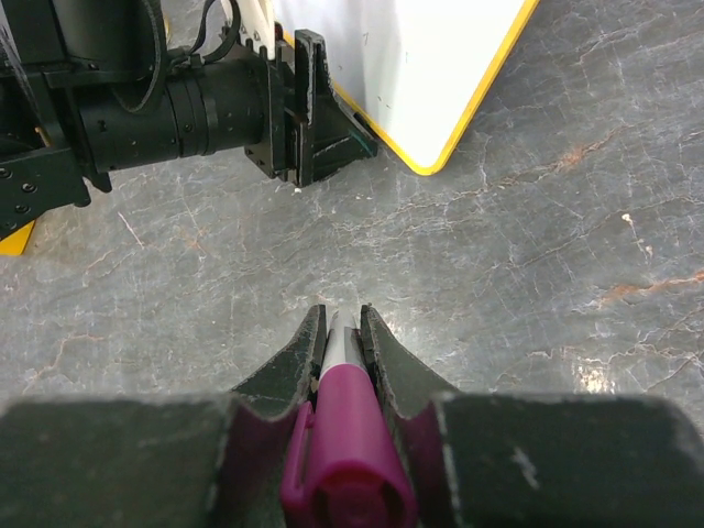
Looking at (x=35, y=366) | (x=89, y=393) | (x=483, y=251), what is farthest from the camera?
(x=35, y=366)

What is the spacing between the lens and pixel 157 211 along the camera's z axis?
487 millimetres

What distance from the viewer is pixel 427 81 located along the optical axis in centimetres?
29.9

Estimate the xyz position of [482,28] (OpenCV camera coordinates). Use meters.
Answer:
(0.079, -0.142, 0.255)

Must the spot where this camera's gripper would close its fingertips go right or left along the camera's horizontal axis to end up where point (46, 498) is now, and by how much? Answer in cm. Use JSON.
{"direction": "left", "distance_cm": 1.9}

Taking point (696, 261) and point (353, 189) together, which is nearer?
point (696, 261)

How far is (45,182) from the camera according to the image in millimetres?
219

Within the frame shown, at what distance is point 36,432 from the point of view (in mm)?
33

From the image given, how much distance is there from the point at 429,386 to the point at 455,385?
257 mm

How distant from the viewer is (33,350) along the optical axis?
557 mm

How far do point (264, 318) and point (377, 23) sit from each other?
266 millimetres

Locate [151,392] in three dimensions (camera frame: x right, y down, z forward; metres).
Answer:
(-0.212, 0.136, 0.456)

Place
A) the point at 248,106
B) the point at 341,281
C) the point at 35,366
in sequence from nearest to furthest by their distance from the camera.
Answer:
the point at 248,106, the point at 341,281, the point at 35,366

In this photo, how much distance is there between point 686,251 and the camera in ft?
0.888

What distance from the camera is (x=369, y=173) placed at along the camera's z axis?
1.235 feet

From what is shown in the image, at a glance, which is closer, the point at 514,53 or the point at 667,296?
the point at 667,296

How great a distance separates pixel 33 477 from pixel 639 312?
32.5 cm

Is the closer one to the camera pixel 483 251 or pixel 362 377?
pixel 362 377

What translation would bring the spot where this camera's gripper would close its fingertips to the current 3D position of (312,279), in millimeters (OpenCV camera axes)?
(-31, -5, 238)

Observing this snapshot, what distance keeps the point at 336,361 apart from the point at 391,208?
0.883 ft

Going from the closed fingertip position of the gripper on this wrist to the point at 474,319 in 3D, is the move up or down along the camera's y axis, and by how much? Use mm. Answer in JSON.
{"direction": "down", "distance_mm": 23}

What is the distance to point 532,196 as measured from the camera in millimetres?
315

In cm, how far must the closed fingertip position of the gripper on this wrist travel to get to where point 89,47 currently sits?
17.8

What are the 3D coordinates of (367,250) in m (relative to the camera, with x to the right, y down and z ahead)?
(0.015, -0.012, 0.367)

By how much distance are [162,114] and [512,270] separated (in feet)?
0.829

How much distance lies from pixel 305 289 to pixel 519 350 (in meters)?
0.186

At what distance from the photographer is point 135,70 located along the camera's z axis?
0.715 feet
